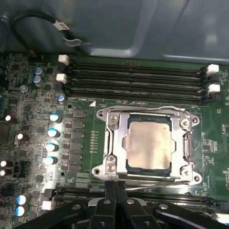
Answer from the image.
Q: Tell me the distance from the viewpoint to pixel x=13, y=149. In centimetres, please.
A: Estimated at 17.7 centimetres.
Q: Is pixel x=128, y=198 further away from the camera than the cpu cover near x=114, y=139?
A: Nope
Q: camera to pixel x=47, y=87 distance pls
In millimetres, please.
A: I'd say 192 millimetres.
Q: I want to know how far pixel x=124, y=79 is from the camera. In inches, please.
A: 7.7 inches or so.
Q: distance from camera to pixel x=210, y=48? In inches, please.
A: 7.3 inches.
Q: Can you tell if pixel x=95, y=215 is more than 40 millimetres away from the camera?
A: Yep
